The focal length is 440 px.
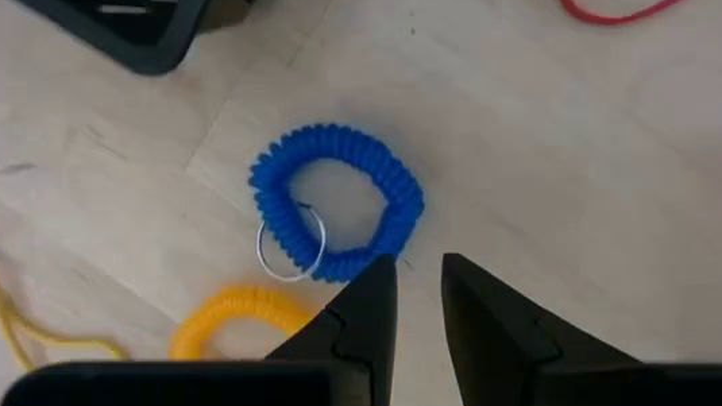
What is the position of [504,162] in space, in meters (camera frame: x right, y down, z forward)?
(0.045, -0.013, 0.137)

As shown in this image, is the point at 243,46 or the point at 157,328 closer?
the point at 243,46

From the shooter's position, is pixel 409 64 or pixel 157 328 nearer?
pixel 409 64

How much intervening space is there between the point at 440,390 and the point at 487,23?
4.92 inches

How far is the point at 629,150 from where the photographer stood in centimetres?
13.2

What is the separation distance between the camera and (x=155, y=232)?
5.98 inches

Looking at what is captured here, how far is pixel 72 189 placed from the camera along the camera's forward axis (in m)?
0.151

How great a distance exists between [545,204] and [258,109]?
97 millimetres

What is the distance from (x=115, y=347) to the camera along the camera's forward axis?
0.539 feet

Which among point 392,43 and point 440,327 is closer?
point 392,43

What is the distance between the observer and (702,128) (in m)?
0.129

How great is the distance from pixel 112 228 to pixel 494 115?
5.27 inches

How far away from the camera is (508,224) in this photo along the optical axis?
0.141 meters

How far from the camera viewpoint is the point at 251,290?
0.503 feet

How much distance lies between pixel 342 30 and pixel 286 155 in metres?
0.042

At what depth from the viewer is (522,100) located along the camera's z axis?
0.132 meters

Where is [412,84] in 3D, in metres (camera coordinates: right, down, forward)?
(0.016, -0.036, 0.134)
